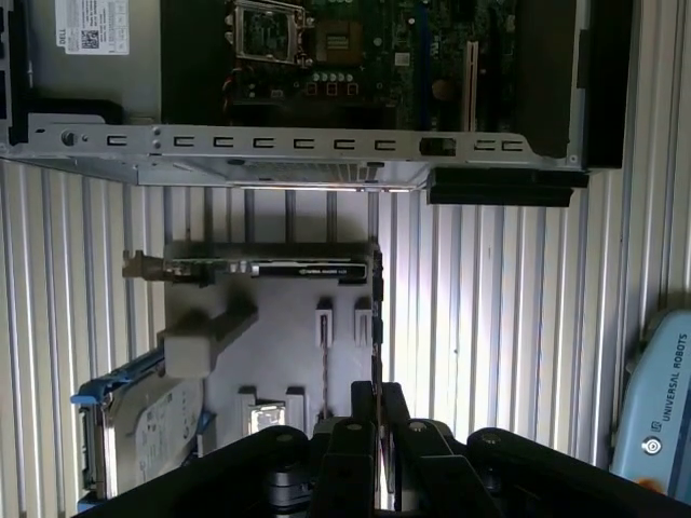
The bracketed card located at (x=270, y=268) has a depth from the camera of 328 mm.
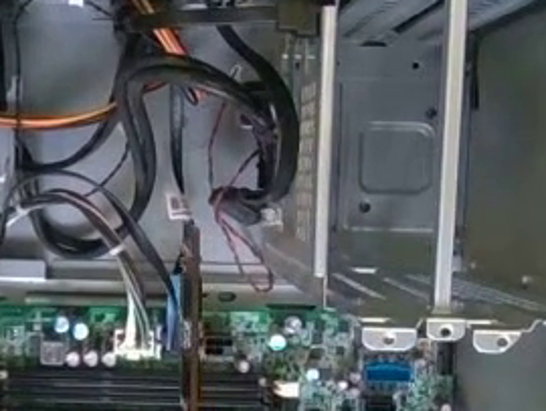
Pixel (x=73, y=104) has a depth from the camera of 390 mm.
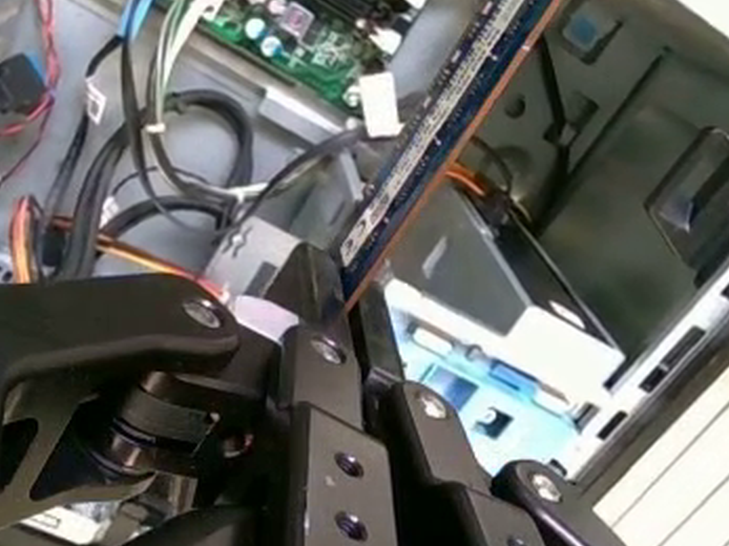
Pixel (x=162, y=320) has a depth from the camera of 102 mm.
